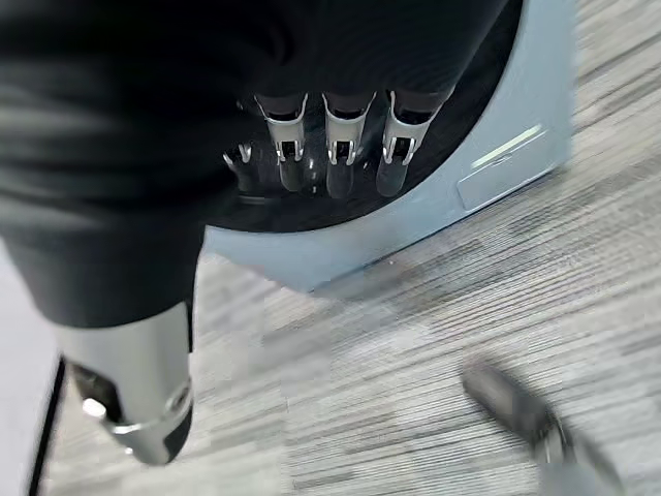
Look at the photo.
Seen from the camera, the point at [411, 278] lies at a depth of 0.610 m.
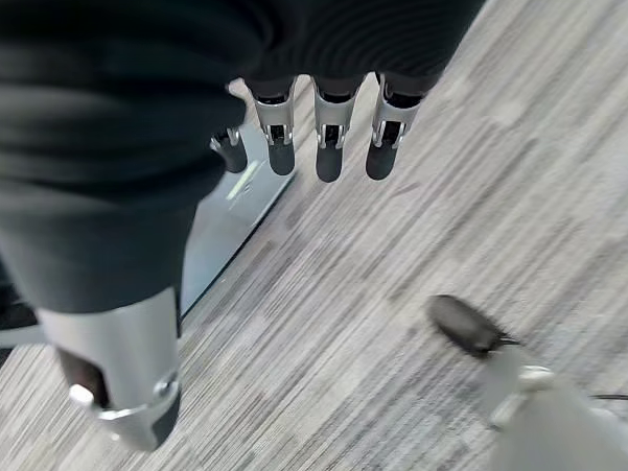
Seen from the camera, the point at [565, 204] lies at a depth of 0.557 m.
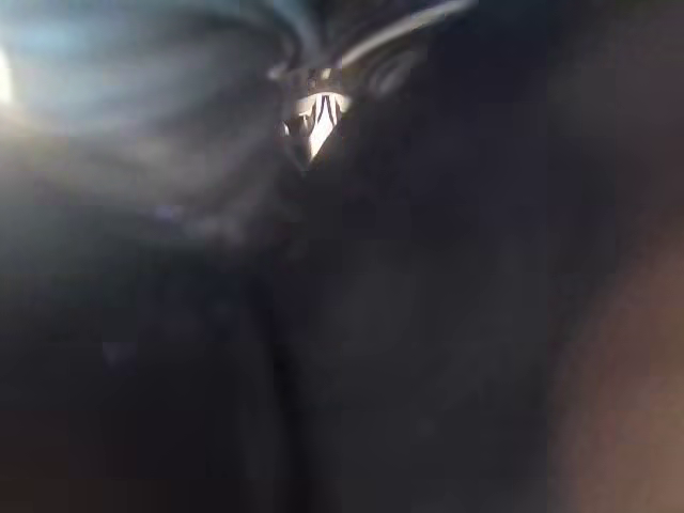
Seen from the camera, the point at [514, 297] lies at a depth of 0.051 m.
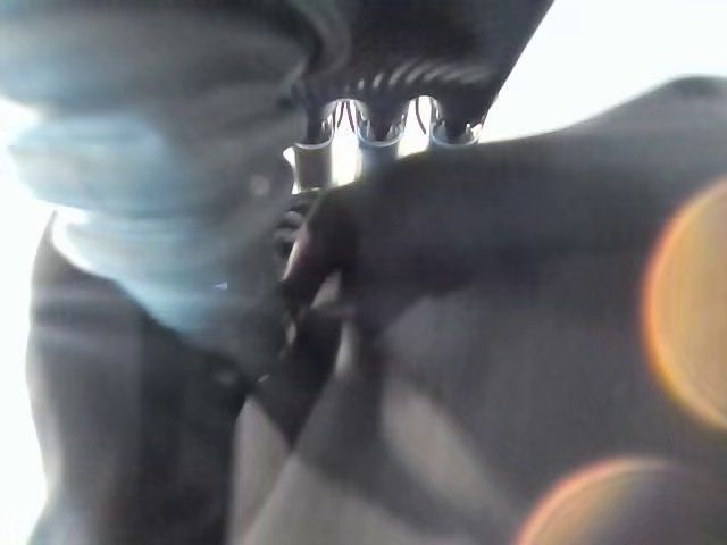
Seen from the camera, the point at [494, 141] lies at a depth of 0.103 m.
